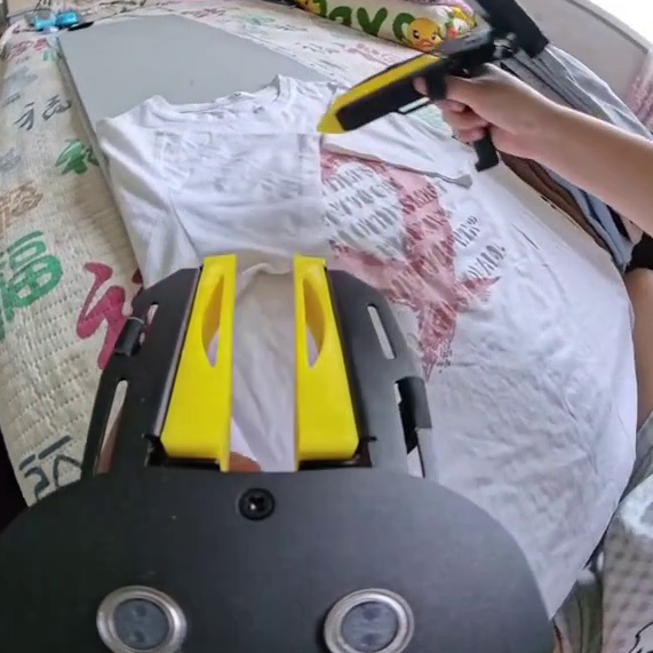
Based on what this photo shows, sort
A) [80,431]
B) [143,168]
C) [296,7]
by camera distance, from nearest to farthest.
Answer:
1. [80,431]
2. [143,168]
3. [296,7]

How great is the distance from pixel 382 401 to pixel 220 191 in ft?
0.90

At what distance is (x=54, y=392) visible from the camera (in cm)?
17.0

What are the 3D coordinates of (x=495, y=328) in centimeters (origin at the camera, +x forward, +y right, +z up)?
(27.8, 15.4, -0.8)

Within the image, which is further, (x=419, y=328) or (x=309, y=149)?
(x=309, y=149)

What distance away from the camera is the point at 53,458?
0.505 feet

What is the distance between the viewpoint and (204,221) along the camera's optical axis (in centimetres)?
25.7

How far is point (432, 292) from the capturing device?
0.28m

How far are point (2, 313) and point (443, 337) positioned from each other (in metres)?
0.37

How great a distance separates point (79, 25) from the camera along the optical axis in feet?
1.69

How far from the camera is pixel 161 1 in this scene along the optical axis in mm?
817

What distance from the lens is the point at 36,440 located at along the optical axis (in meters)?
0.16

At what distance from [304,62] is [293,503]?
790 millimetres

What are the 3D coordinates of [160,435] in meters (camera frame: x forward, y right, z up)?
(0.064, -0.035, -0.026)

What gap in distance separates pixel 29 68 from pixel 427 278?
97.7cm

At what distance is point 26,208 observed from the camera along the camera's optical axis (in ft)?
0.75

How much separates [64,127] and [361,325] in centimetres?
52.0

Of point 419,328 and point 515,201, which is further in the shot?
point 515,201

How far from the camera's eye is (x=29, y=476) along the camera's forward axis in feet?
0.49

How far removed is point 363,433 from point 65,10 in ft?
5.26

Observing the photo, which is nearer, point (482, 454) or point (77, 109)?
point (482, 454)

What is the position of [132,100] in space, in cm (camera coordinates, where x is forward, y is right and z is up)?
(33.6, -28.6, 33.1)

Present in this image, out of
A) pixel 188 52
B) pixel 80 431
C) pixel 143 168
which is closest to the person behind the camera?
pixel 80 431
